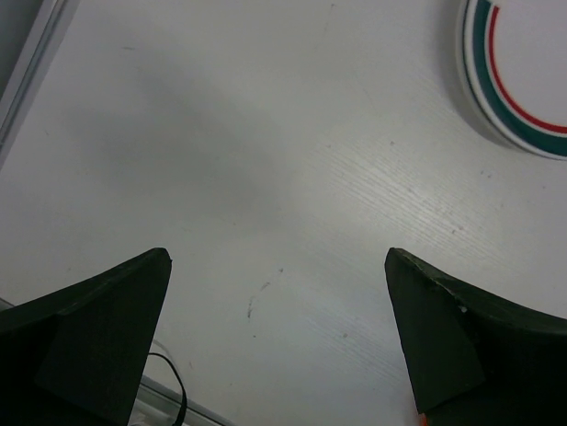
- the surface at (454, 324) camera distance: 0.087m
- lens-to-surface at (378, 289) distance: 0.338m
- the surface at (332, 112) depth estimate: 0.308m
